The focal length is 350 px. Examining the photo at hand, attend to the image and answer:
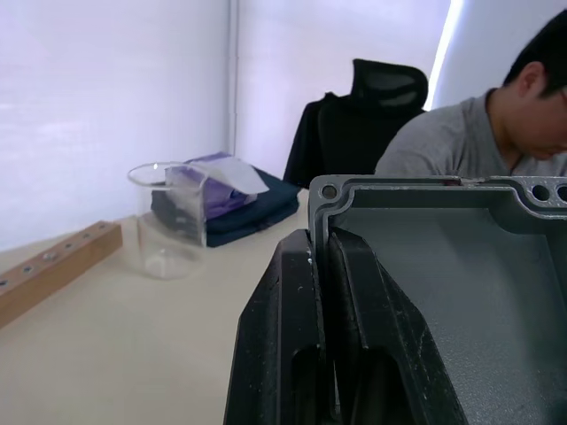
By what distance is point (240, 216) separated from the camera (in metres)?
0.50

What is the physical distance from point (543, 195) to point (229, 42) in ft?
2.93

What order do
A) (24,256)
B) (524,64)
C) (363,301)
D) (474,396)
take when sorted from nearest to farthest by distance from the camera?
(363,301) → (474,396) → (24,256) → (524,64)

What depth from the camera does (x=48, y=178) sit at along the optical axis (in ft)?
1.97

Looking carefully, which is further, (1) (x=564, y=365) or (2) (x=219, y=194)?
(2) (x=219, y=194)

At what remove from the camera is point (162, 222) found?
0.39 m

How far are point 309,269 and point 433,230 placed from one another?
56mm

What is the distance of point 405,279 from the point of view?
4.04 inches

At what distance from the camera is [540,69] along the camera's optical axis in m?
0.67

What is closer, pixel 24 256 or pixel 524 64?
pixel 24 256

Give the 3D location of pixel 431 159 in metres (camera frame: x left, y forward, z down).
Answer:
(-0.337, 0.793, -0.116)

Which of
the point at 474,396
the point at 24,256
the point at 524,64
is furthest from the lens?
the point at 524,64

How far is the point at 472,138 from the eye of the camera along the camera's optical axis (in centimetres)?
79.9

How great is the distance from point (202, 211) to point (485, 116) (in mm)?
697

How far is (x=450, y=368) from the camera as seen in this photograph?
0.09 m

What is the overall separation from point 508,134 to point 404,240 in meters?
0.82

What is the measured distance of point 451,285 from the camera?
0.10 m

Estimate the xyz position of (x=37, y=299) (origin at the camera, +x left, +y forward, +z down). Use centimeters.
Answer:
(25.0, 34.9, 9.1)

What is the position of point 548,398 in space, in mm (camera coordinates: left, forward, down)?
(-70, 91, 50)

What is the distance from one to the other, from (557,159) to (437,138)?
27.1 centimetres

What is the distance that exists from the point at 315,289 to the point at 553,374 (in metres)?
0.08

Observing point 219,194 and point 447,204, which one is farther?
point 219,194

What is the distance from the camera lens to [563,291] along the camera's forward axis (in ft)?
0.34
